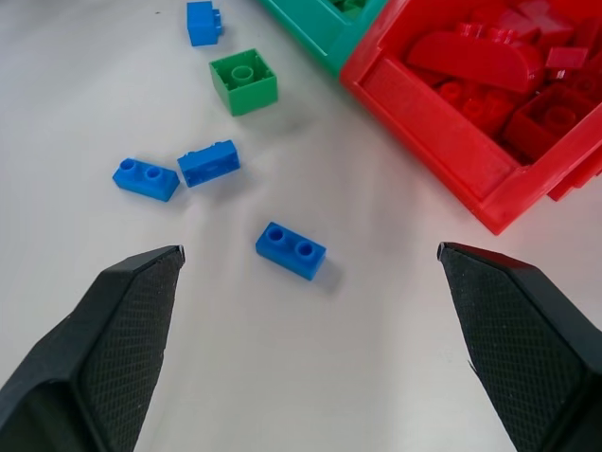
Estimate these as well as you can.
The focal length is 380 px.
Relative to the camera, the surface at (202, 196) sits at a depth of 218 millimetres.
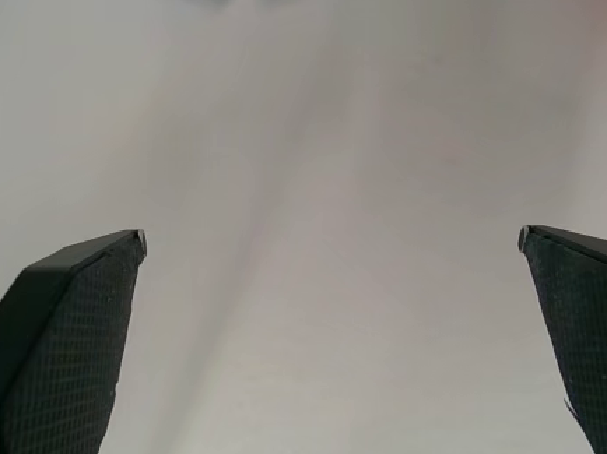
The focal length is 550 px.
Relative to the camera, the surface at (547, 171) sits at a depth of 167 millimetres.
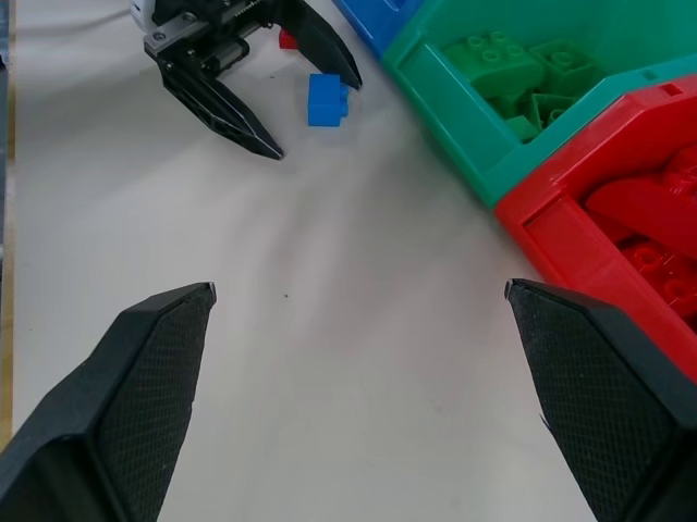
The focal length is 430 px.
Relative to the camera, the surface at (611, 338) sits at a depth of 68 millimetres.
